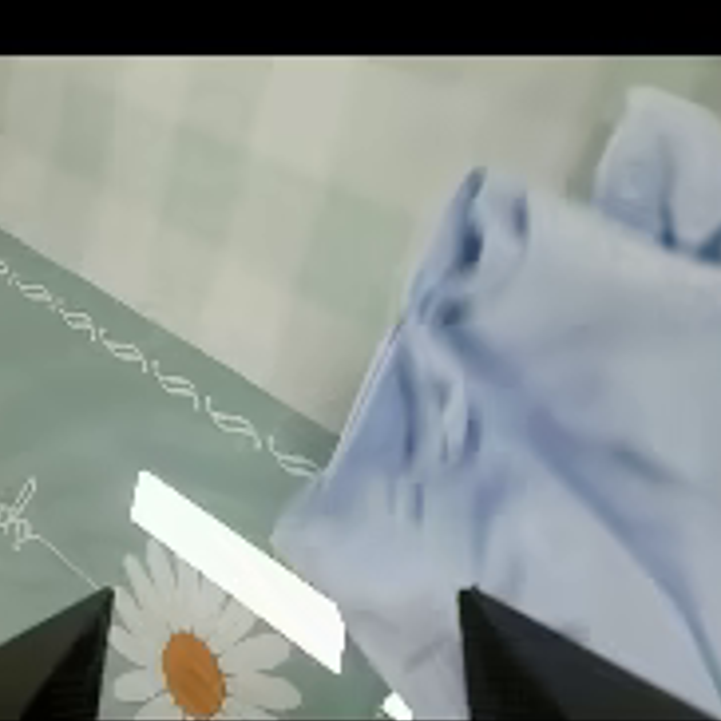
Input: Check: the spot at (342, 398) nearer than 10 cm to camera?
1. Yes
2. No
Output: 2
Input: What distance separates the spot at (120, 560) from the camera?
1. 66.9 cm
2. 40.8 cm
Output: 2
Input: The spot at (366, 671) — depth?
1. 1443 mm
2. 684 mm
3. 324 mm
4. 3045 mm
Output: 3
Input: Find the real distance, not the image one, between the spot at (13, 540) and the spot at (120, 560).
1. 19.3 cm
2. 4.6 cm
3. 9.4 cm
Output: 3
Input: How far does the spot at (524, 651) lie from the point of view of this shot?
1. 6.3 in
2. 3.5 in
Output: 1
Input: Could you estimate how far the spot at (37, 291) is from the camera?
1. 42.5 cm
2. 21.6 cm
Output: 1
